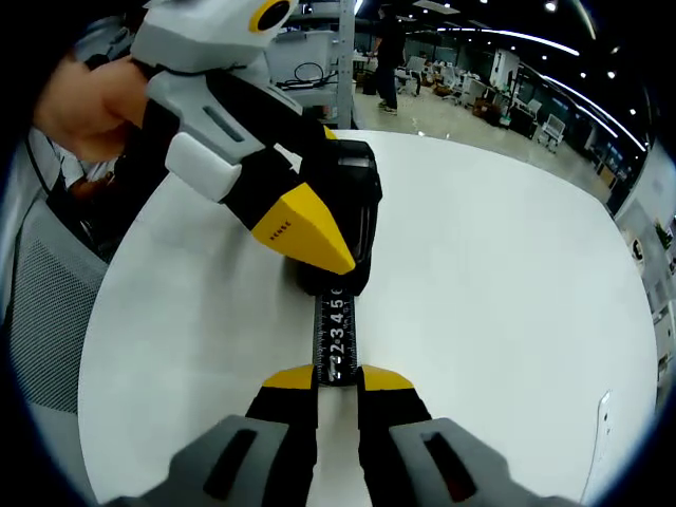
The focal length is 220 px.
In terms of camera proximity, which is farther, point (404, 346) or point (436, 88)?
point (436, 88)

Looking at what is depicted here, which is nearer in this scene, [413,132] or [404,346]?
[404,346]

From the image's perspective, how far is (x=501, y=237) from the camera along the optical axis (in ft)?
0.635

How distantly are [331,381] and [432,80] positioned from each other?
5737mm

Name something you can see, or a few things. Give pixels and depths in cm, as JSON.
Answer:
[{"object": "case", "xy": [343, 210], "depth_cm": 10.9}]

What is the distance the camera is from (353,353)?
0.376 ft

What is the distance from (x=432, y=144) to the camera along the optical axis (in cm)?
30.9

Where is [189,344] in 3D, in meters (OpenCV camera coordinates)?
(-0.111, 0.062, 0.127)

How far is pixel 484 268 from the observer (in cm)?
17.0

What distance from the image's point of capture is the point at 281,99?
0.407 feet

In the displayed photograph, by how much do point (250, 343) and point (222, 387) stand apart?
0.123ft

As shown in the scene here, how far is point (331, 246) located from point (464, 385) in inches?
4.95

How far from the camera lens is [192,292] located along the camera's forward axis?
15.2cm

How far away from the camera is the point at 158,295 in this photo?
5.81 inches

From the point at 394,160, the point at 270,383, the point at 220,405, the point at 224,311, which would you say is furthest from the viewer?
the point at 394,160

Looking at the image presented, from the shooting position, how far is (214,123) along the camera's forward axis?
0.067 m

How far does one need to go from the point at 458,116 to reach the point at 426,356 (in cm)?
404.3

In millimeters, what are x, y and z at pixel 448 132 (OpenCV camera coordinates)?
(1343, -1616, 2271)
